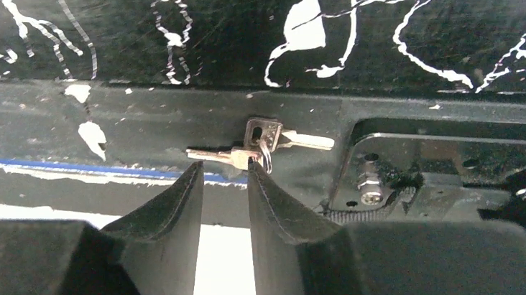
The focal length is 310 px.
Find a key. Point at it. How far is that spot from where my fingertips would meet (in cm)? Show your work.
Where the fingertips would meet: at (212, 166), depth ~ 14.9 cm
Key: at (307, 141), depth ~ 14.3 cm
Ahead = object depth - fingertip depth = 14.3 - 14.9 = -0.6 cm
Right of the fingertips ~ 4.4 cm
Down from the fingertips ~ -1.2 cm
Total distance = sqrt(ahead**2 + right**2 + down**2) = sqrt((-0.6)**2 + 4.4**2 + (-1.2)**2) = 4.6 cm
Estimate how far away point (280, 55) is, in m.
0.111
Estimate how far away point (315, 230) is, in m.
0.072
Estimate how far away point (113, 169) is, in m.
0.184
